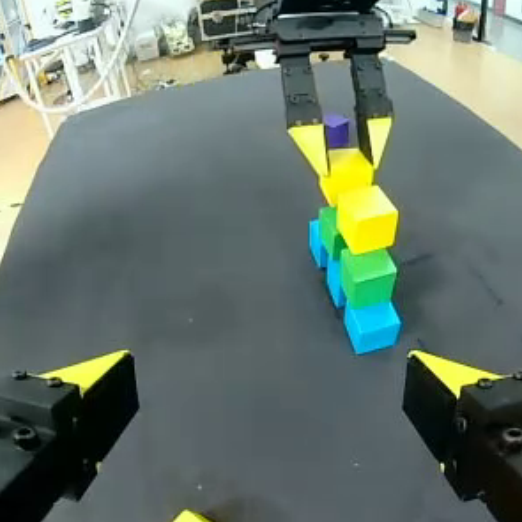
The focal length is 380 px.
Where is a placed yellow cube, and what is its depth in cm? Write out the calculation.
Location: (353, 172)
Opposite edges: (320, 185), (364, 159)
Size in the image = √((364 - 320)² + (185 - 159)²) = 51 px
Actual size ≈ 3.7 cm
Distance = focal length · actual size / size in the image = 380 · 3.7 / 51 = 27.6 cm
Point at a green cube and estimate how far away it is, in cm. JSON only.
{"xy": [368, 275], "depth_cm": 22.8}
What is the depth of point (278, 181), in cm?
40.9
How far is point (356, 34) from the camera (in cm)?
23.2
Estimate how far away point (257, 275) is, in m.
0.311
